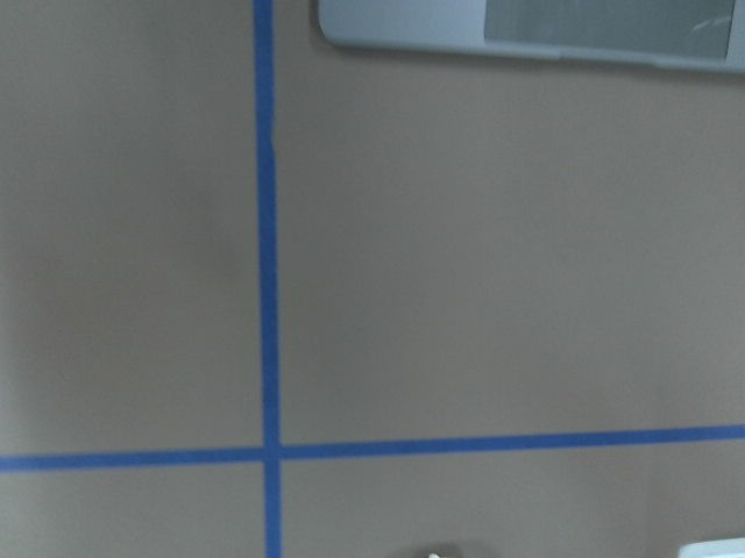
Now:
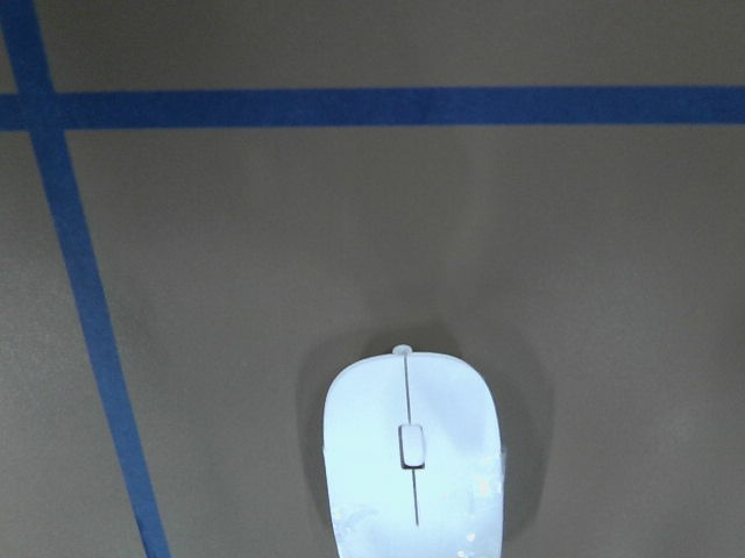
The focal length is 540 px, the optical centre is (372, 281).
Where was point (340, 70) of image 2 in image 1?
[407, 433]
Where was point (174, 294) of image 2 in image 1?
[316, 534]
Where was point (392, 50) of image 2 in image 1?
[430, 425]
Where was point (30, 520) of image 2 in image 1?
out of view
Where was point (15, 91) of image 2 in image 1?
[261, 445]
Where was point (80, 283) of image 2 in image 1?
[269, 531]
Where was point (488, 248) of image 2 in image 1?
[472, 504]
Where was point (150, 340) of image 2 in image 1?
out of view
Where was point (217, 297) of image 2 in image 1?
[338, 534]
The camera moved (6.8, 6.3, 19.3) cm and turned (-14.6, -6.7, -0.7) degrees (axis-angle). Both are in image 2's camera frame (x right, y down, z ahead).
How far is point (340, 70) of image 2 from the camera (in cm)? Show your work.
In image 1: (407, 433)
Lens distortion: small
Without the rotation = (407, 433) rotated by (14.6, 6.7, 0.7) degrees = (468, 293)
Disparity in y = 293 - 70 = 223 px
Pixels from centre = 293 - 281 = 12 px
Depth = (focal length * move down - pixels from centre * move ahead) / disparity = (540 * 6.3 - 12 * 19.3) / 223 = (3402 - 231.6) / 223 = 3170.4 / 223 = 14.2 cm
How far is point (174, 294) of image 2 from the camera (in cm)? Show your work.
In image 1: (316, 534)
Lens distortion: small
Without the rotation = (316, 534) rotated by (14.6, 6.7, 0.7) degrees = (380, 380)
Disparity in x = 380 - 174 = 206 px
Pixels from centre = 380 - 372 = 8 px
Depth = (focal length * move right - pixels from centre * move ahead) / disparity = (540 * 6.8 - 8 * 19.3) / 206 = (3672 - 154.4) / 206 = 3517.6 / 206 = 17.1 cm
